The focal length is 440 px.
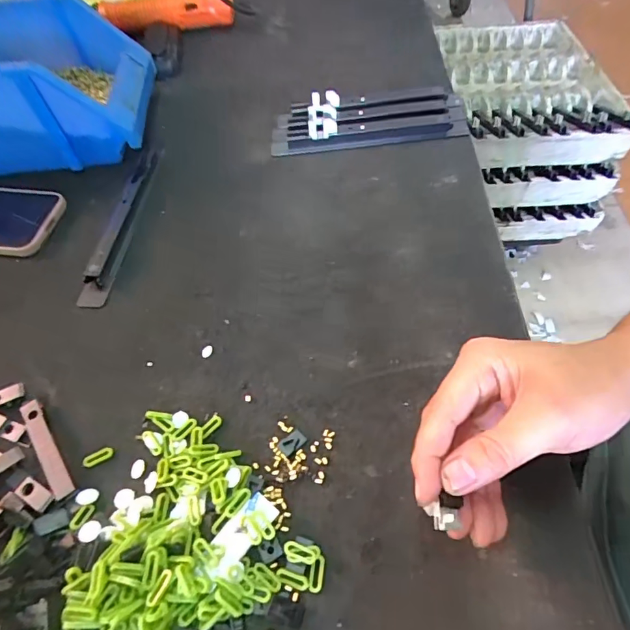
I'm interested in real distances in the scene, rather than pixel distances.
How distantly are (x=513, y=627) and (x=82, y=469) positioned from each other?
0.929ft

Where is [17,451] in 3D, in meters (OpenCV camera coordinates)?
(-0.206, 0.095, 0.306)

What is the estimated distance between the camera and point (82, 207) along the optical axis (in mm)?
449

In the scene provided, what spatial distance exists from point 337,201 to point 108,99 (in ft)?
0.893

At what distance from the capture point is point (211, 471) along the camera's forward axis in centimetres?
28.8

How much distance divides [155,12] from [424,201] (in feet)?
1.542

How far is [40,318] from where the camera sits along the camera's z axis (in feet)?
1.227

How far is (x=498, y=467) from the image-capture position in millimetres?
230

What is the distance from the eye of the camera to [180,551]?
260 mm

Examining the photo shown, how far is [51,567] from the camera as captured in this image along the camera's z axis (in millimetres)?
262

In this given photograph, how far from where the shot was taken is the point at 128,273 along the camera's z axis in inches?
15.48

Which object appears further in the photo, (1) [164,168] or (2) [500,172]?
(2) [500,172]

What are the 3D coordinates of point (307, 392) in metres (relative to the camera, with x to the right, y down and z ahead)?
(-0.005, 0.057, 0.323)

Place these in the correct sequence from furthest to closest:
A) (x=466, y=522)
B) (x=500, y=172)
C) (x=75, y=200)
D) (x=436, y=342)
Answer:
(x=500, y=172), (x=75, y=200), (x=436, y=342), (x=466, y=522)

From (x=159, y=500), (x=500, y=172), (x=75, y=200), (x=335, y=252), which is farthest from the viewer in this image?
(x=500, y=172)

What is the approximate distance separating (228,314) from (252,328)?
2.5 centimetres

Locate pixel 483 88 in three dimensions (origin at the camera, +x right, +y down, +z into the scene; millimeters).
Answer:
(420, -566, 1102)

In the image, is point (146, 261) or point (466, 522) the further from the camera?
point (146, 261)

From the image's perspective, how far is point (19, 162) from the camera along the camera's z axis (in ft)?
1.543

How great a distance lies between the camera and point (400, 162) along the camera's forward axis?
1.458ft

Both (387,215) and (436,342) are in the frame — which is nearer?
(436,342)

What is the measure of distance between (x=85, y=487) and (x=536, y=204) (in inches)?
43.10

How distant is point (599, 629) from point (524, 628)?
1.59 inches
